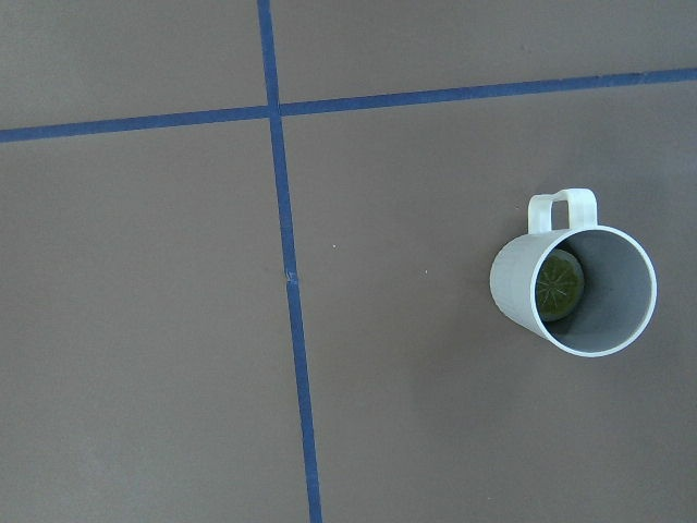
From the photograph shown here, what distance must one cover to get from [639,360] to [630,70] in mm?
239

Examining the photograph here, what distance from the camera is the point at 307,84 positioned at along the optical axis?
40.6 centimetres

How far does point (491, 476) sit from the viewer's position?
1.387ft

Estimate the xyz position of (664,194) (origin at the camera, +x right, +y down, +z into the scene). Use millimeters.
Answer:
(261, -58, 418)

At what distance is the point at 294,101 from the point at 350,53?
0.193 feet

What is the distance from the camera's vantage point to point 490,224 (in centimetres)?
41.5

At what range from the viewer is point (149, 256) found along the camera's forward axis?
40.8cm

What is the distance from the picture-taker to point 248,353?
41.3 centimetres

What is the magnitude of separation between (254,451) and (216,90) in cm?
29.4

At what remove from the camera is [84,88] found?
15.81 inches

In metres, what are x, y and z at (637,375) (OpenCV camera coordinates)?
(0.241, 0.093, 0.423)

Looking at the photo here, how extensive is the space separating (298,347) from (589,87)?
318 millimetres

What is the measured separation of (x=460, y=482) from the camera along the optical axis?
1.385 feet

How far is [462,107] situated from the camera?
1.347 ft

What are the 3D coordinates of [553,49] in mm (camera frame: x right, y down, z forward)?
(166, -174, 410)

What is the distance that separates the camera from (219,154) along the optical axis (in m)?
0.407

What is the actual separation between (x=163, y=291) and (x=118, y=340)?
0.054 m

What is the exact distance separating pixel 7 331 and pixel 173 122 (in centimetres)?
21.6
